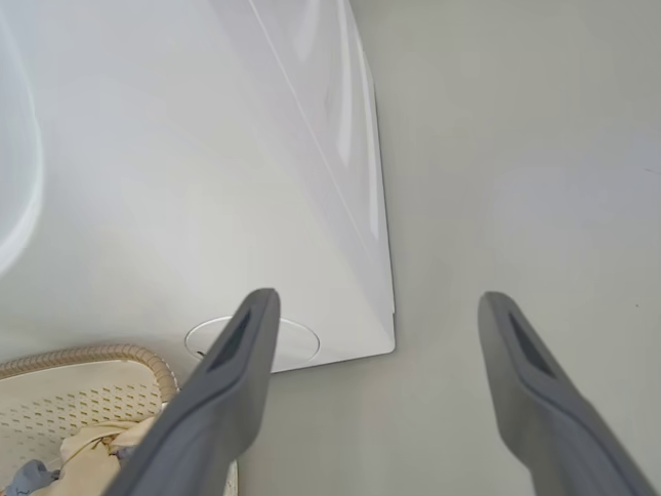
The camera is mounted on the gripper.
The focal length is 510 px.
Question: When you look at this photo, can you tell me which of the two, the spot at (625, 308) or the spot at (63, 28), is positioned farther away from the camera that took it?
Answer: Between the spot at (625, 308) and the spot at (63, 28), the one lying at greater depth is the spot at (625, 308).

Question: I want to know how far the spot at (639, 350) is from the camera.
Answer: In this image, the depth of the spot at (639, 350) is roughly 0.369 meters.

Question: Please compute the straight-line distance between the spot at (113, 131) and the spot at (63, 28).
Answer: The distance separating the spot at (113, 131) and the spot at (63, 28) is roughly 0.050 meters.

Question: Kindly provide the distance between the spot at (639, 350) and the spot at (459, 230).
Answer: Straight-line distance, the spot at (639, 350) to the spot at (459, 230): 0.185 meters.

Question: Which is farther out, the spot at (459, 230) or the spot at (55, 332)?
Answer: Comparing how far the spot at (459, 230) and the spot at (55, 332) are from the camera, the farther is the spot at (459, 230).

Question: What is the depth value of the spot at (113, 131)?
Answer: The spot at (113, 131) lies at roughly 0.227 meters from the camera.

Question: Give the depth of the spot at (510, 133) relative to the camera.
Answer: The camera depth at the spot at (510, 133) is 0.538 meters.

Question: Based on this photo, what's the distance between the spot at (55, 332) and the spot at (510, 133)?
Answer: The straight-line distance between the spot at (55, 332) and the spot at (510, 133) is 0.464 meters.

